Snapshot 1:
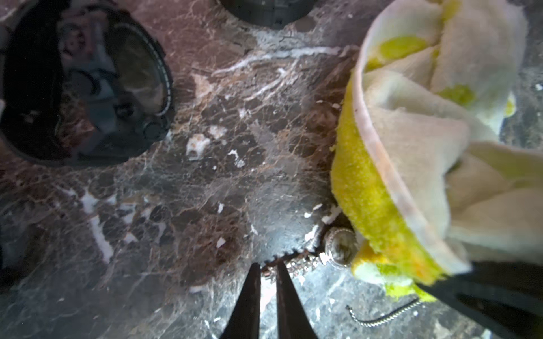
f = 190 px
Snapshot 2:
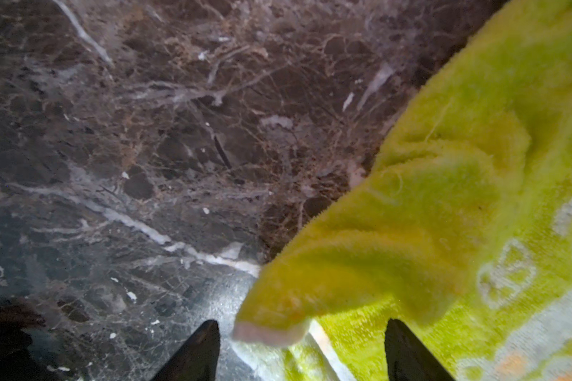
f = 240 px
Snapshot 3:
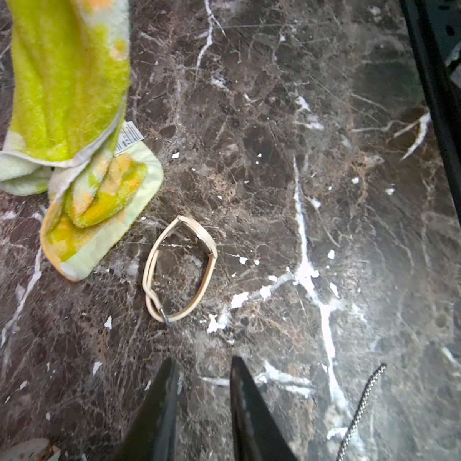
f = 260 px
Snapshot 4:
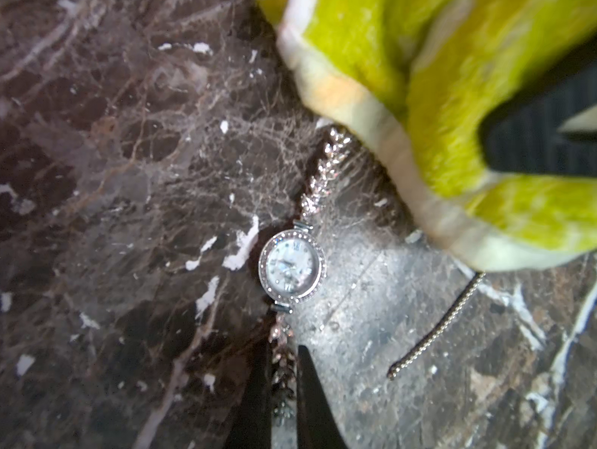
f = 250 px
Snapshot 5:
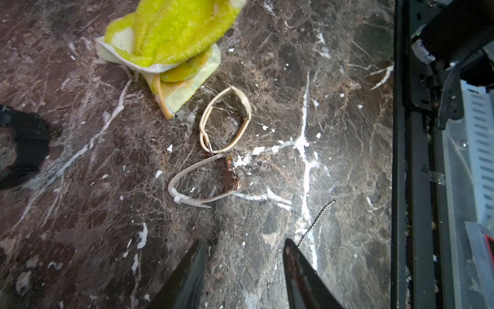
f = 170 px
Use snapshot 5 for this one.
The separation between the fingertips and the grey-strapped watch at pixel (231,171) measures 3.9 inches.
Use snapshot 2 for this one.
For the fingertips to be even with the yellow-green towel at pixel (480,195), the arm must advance 1.1 inches.
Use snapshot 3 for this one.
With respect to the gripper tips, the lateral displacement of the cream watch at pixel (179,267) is 0.7 inches to the left.
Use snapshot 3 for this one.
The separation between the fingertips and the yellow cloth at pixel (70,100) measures 7.3 inches.
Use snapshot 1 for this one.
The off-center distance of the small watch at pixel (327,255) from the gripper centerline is 1.6 inches to the right.
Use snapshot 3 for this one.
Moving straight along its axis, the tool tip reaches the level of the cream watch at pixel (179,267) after 4.2 inches.
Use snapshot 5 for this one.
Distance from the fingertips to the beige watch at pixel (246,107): 5.0 inches.
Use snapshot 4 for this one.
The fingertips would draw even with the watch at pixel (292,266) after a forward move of 0.7 inches.
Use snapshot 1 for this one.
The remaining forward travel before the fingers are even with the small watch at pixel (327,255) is 1.1 inches.
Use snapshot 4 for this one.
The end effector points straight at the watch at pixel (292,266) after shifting 0.1 inches to the right and 1.1 inches up.
